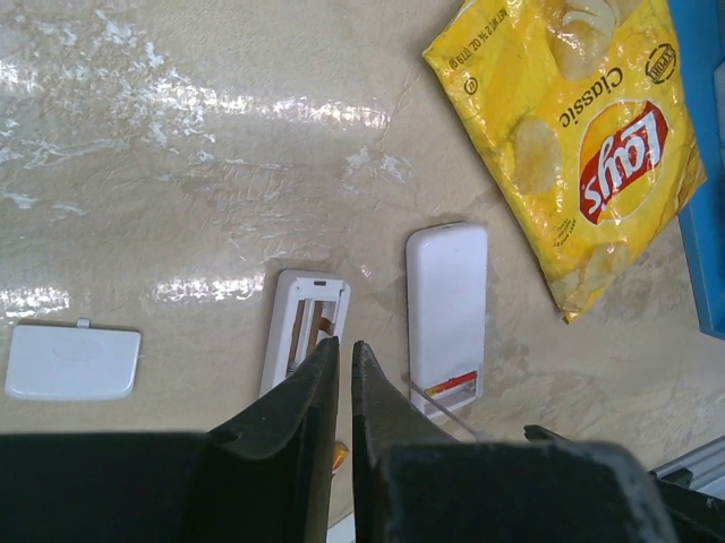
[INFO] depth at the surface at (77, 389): 199 millimetres
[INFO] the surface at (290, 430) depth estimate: 74 millimetres
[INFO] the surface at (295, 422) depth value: 79 millimetres
